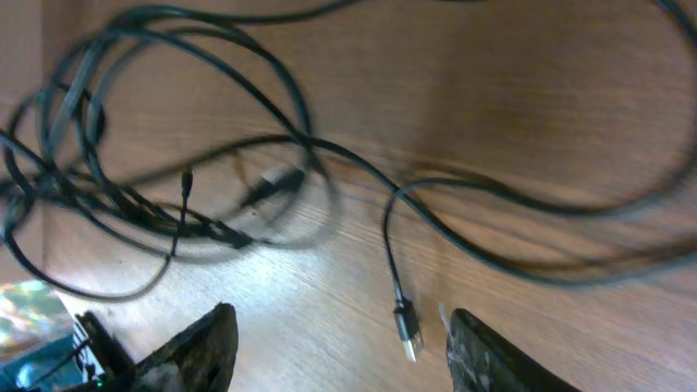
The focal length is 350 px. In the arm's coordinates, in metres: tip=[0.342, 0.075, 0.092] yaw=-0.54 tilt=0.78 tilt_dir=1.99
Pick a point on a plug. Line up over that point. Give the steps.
Plug: pixel (405, 311)
Spot straight below the gripper: (476, 263)
Gap right in the image ≈ -0.036 m
Gap up in the image ≈ -0.031 m
Image right, in the arm's axes = (cos(yaw), sin(yaw)) = (cos(-0.54), sin(-0.54)) = (0.858, -0.514)
Image up, in the arm's axes = (-sin(yaw), cos(yaw)) = (0.514, 0.858)
Move = gap right · image right + gap up · image up = -0.036 · (0.858, -0.514) + (-0.031) · (0.514, 0.858) = (-0.047, -0.008) m
Goal = tip + move = (0.342, 0.075) + (-0.047, -0.008) = (0.295, 0.067) m
Distance to move = √((-0.047)² + (-0.008)²) = 0.048 m
Lined up before the move (within 0.02 m)? 0.048 ≥ 0.02, so no
